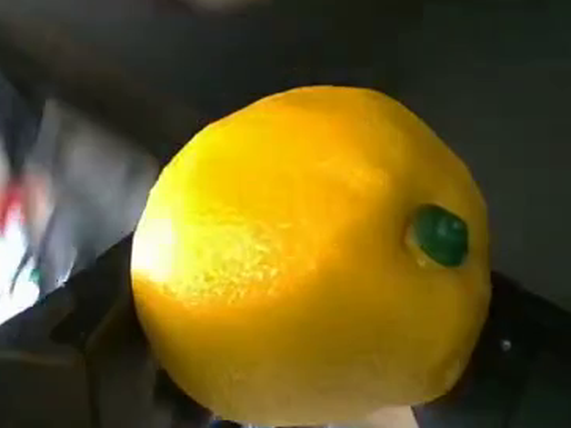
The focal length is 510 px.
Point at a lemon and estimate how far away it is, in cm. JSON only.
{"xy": [309, 258], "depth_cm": 6.1}
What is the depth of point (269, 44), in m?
0.14
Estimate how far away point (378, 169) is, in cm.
6.6
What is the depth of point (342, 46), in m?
0.13
